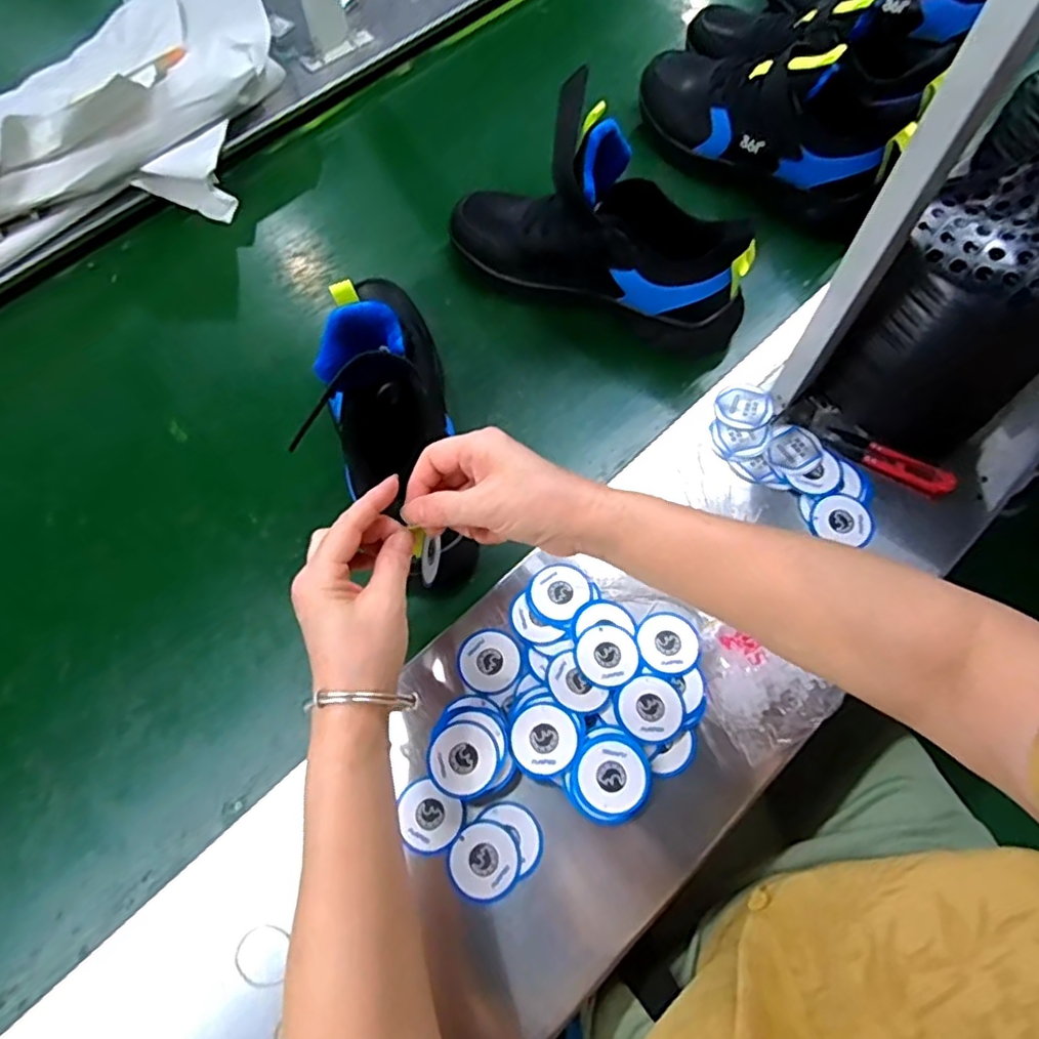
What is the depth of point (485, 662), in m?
0.487
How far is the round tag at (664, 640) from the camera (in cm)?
48.2
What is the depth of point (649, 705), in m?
0.455
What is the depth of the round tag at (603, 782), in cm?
43.6
